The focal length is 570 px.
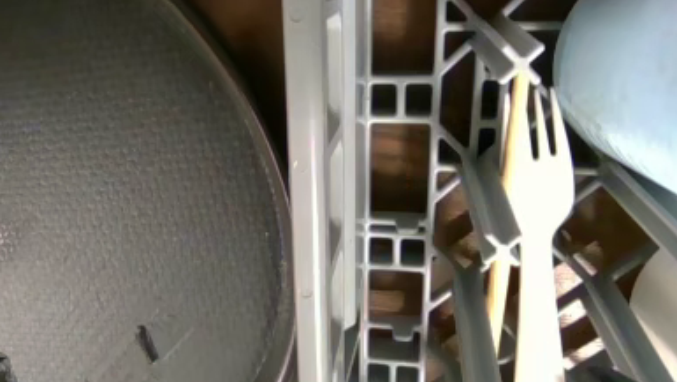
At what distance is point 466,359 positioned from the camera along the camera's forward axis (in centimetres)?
20.2

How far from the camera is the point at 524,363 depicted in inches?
9.64

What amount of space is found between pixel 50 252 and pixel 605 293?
269 mm

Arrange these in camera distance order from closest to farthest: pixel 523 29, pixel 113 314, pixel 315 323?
pixel 315 323 < pixel 523 29 < pixel 113 314

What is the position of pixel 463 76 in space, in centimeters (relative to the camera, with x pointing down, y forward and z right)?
(-4.5, 22.8, 4.8)

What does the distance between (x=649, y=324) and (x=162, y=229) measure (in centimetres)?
21.5

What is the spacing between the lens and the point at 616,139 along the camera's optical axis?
0.18 meters

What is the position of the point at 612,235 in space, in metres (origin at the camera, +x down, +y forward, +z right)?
(0.019, 0.252, 0.115)

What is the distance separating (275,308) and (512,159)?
143mm

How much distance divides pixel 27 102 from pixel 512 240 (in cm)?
23.2

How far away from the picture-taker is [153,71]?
0.830 ft

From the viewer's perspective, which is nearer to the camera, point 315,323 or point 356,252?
point 315,323

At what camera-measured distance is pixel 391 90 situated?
0.760 ft

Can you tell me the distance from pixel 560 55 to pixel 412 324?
0.448 ft

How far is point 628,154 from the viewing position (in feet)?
0.57

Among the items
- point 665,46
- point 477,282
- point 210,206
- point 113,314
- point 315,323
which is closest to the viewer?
point 665,46

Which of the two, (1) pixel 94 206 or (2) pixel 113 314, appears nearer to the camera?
(1) pixel 94 206

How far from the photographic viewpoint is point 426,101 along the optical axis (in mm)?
233

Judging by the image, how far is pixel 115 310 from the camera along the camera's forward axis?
0.30 metres

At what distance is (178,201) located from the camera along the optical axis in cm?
27.5

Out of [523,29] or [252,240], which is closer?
[523,29]

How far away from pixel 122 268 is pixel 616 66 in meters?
0.24

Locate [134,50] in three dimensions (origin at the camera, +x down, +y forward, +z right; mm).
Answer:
(-64, 251, -93)
